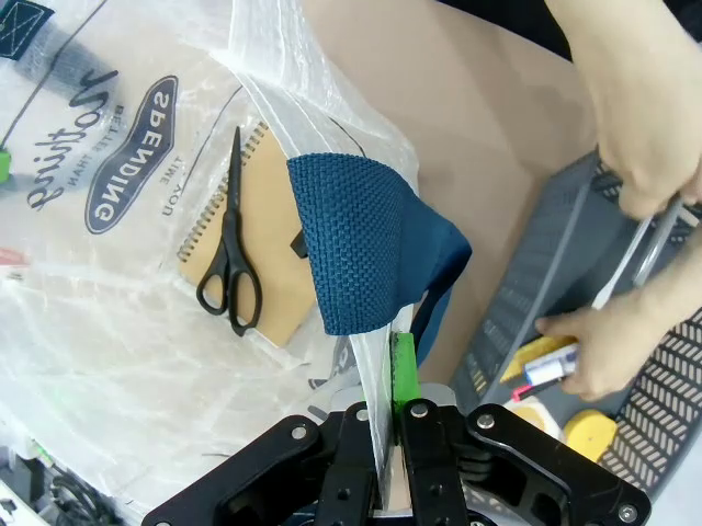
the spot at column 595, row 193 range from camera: 34cm
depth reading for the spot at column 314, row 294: 37cm
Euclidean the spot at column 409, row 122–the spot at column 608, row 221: 23cm
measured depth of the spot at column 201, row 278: 37cm
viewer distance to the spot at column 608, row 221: 34cm
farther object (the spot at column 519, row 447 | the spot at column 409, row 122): the spot at column 409, row 122
